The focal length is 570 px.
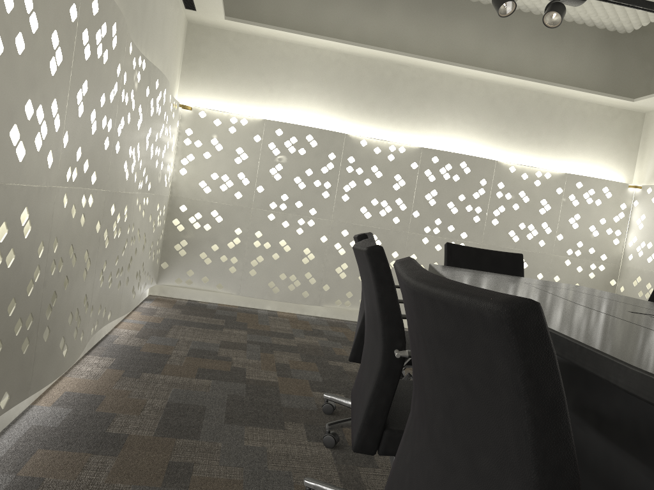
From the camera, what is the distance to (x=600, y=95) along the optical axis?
4.33 meters

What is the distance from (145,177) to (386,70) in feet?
6.91

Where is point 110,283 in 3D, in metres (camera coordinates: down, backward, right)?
(0.18, -2.67, -1.02)

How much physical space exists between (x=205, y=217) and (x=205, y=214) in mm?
24

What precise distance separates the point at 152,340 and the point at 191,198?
53.6 inches

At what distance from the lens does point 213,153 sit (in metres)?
4.07

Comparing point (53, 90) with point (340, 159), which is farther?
point (340, 159)

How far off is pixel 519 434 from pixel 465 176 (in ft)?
13.0

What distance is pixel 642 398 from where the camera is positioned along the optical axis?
0.79 meters

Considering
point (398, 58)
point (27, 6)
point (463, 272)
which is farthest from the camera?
point (398, 58)

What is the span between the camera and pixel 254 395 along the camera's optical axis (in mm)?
2386

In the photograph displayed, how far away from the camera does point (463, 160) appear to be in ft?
14.1

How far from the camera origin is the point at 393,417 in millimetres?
1273

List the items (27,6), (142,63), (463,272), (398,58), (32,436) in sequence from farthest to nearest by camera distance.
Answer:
(398,58)
(142,63)
(463,272)
(32,436)
(27,6)

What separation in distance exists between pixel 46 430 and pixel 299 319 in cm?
249

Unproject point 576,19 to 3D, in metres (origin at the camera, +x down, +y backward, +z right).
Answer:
(-1.66, -4.15, 1.83)

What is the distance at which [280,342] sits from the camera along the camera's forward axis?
337 cm

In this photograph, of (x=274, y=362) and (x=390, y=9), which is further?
(x=390, y=9)

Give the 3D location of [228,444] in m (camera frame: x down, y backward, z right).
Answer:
(0.66, -1.87, -0.33)

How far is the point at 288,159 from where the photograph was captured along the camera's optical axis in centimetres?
414

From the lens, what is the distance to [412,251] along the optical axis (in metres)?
4.33

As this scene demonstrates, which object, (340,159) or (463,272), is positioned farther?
(340,159)

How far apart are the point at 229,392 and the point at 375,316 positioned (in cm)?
132
